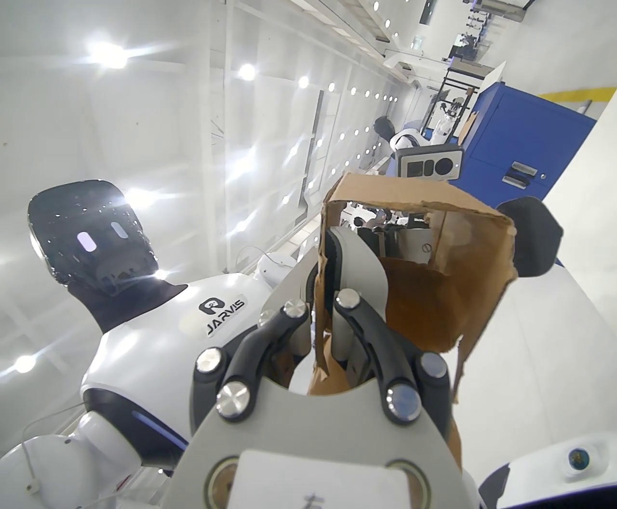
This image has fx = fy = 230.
Find the distance between point [212, 73] and the camera. [m]
Answer: 3.55 meters from the camera.
How far off is point [332, 49] from whoever took this picture, in m?
Answer: Point [332, 49] sits about 5.17 meters away.
Find the depth of point [134, 236]. [m]
Answer: It's roughly 0.39 meters from the lens.
whether point [530, 355] is farther from the viewer than point [196, 257]
True or false?
Answer: False.
Check whether the distance from the camera to point [132, 121] exceeds 5 meters. True or false?
Answer: False.
Where along the depth axis is point [473, 161], counting from the camera, in m?
Answer: It's about 1.06 meters away.
